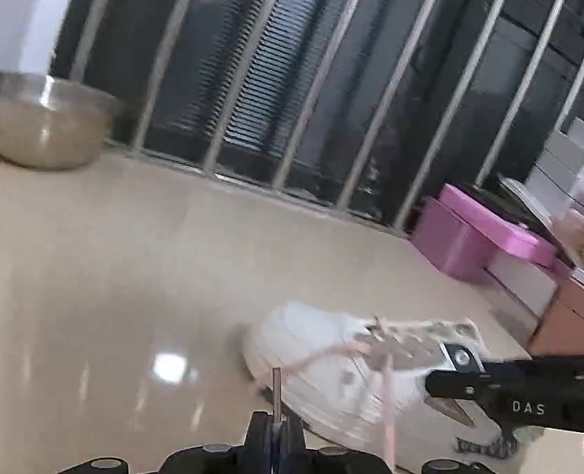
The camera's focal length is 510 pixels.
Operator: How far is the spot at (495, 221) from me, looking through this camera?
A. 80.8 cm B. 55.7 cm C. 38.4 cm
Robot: A.
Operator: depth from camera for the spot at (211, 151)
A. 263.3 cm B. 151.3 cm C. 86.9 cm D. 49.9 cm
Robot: C.
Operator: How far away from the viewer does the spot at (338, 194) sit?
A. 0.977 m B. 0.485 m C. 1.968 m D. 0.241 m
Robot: A.
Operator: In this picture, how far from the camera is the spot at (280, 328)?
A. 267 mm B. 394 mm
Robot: B.
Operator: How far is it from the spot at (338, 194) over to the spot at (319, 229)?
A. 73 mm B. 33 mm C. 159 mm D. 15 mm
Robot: C.
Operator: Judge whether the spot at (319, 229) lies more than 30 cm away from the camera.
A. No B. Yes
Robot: B.
